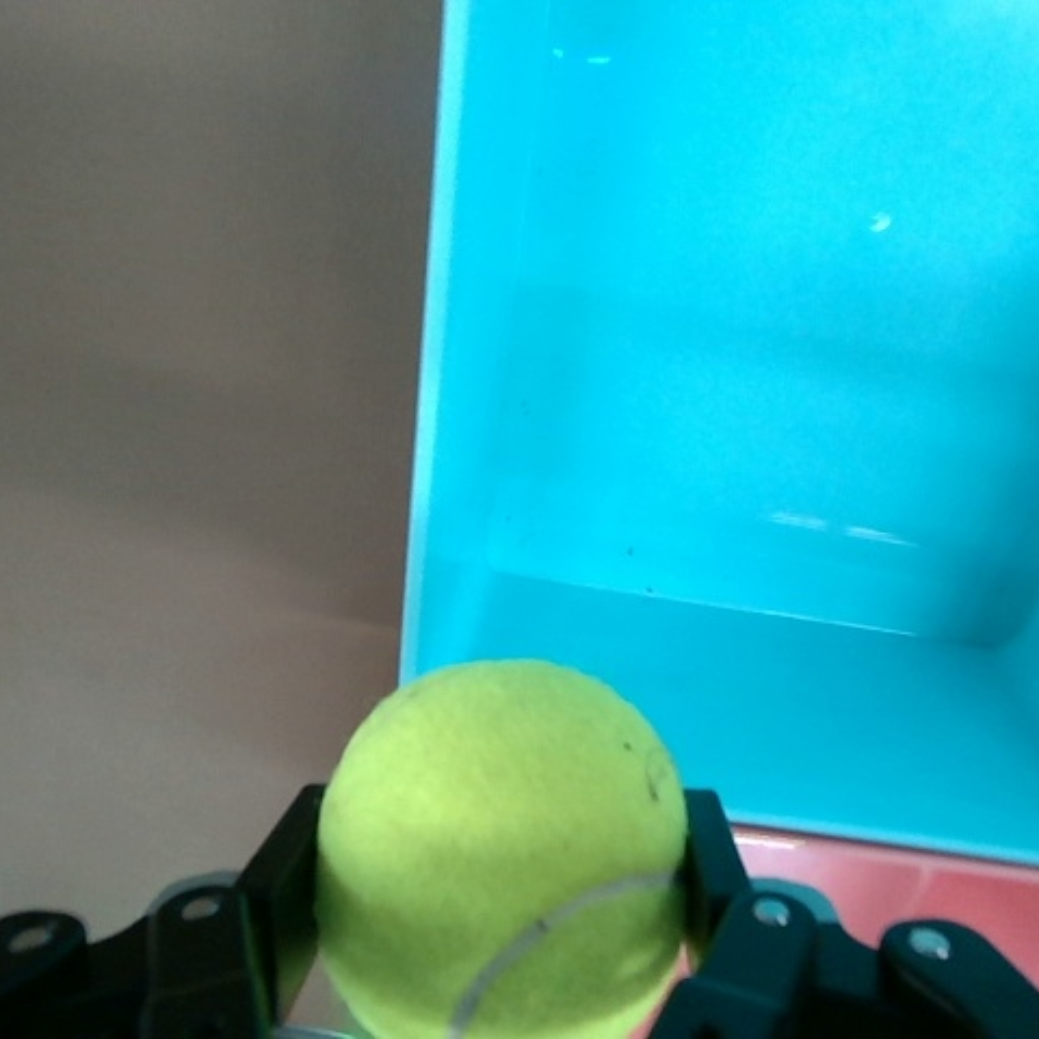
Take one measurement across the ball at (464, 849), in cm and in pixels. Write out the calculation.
True size ≈ 5.8 cm
Edge pixels: (319, 849), (682, 849)
Size in the image = 682 - 319 = 363 px
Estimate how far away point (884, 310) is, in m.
0.285
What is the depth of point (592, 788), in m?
0.129
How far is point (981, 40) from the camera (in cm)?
24.4
